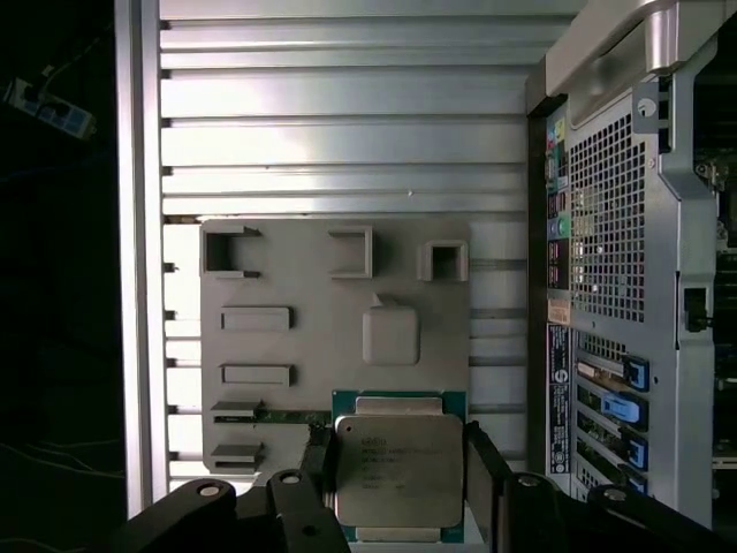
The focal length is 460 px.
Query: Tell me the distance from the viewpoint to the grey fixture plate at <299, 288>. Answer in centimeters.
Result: around 36.9 cm
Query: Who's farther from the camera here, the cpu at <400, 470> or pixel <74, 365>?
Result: pixel <74, 365>
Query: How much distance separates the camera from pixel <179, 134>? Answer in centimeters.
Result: around 37.5 cm
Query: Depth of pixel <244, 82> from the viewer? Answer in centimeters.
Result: around 37.2 cm
